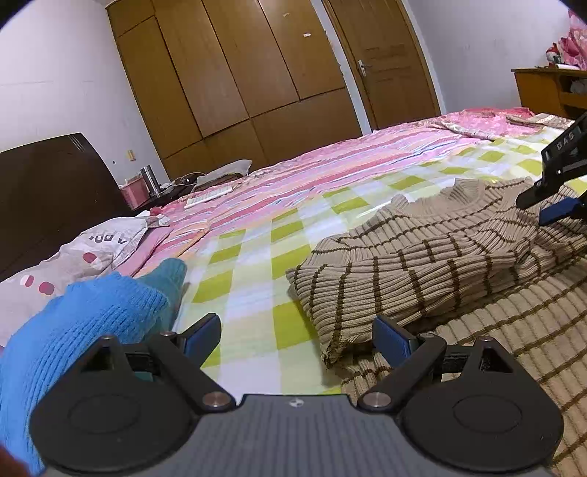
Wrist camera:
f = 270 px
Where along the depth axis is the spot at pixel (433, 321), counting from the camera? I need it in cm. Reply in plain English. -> From the lens, the spot at pixel (433, 321) is about 18.1 centimeters away.
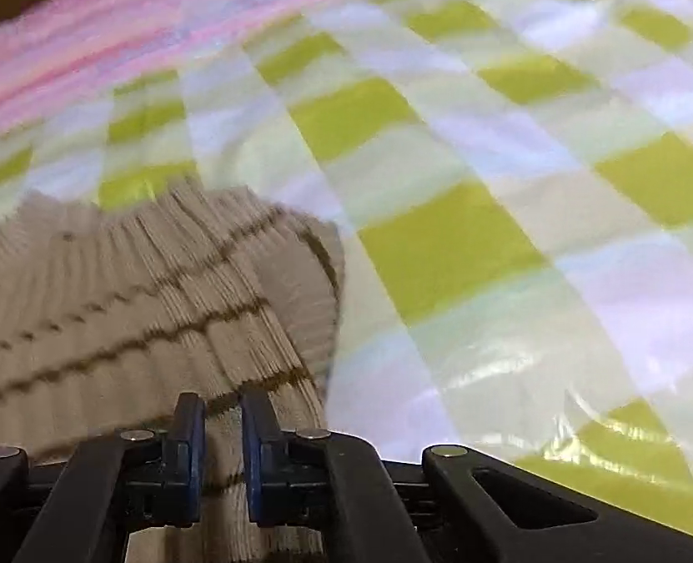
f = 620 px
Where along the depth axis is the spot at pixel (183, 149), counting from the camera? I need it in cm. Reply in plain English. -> From the lens, the spot at pixel (183, 149) is about 33.8 centimeters away.
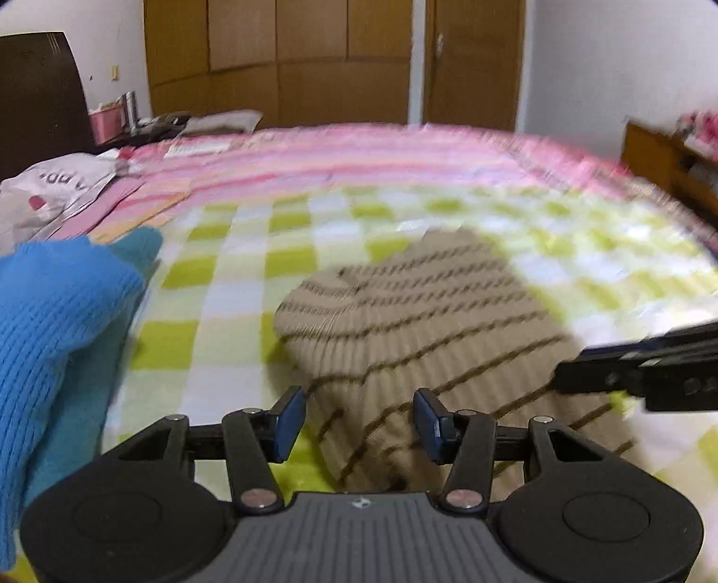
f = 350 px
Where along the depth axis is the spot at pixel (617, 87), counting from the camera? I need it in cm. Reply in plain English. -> From the lens, the spot at pixel (617, 87) is about 155.5 centimeters away.
